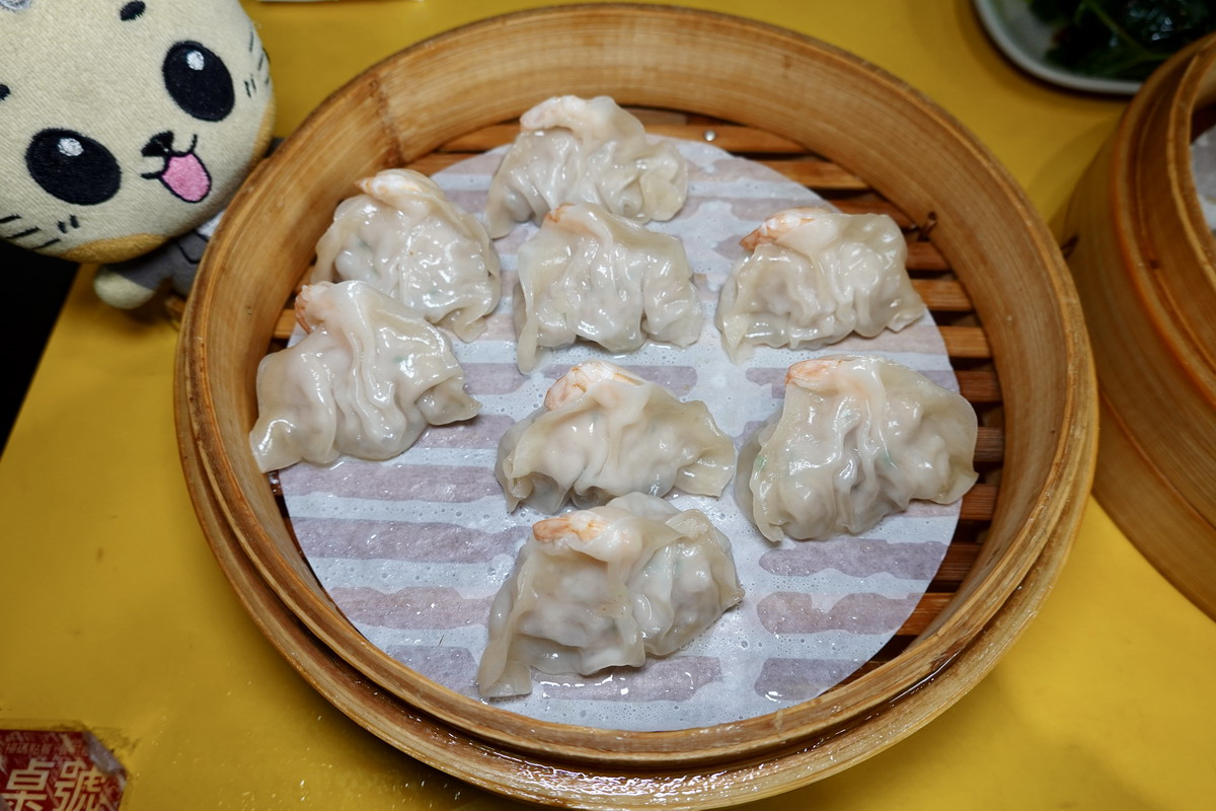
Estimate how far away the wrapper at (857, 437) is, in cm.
22.2
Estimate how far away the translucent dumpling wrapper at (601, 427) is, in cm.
21.9
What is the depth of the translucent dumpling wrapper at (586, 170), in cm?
26.5
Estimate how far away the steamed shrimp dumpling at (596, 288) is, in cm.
24.2
